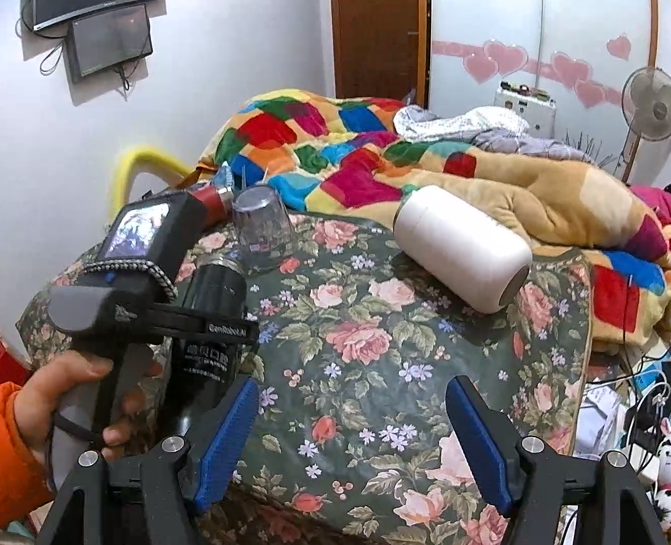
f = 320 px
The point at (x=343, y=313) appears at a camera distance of 31.6cm.
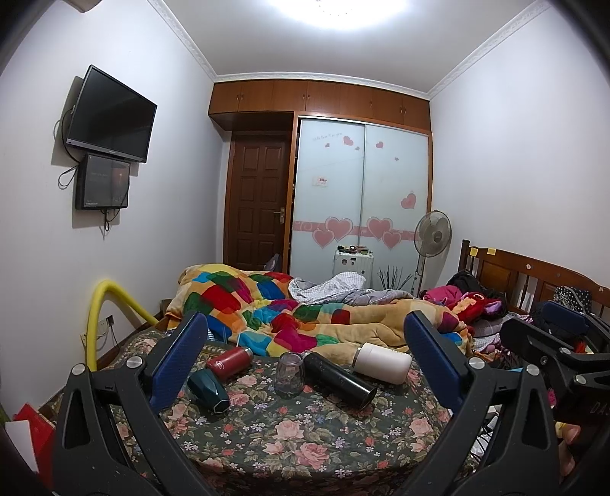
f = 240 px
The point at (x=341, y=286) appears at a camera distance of 125.1cm.
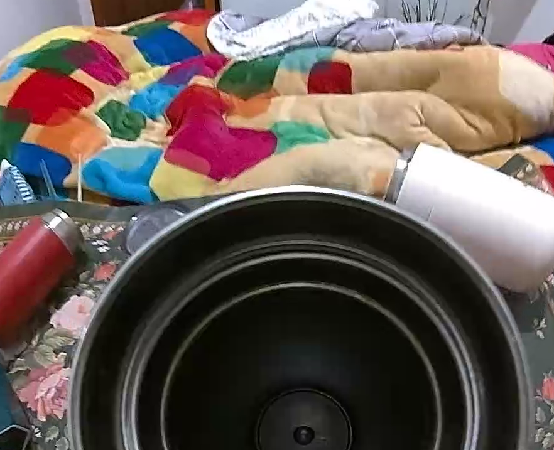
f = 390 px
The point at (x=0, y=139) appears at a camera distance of 57.1cm.
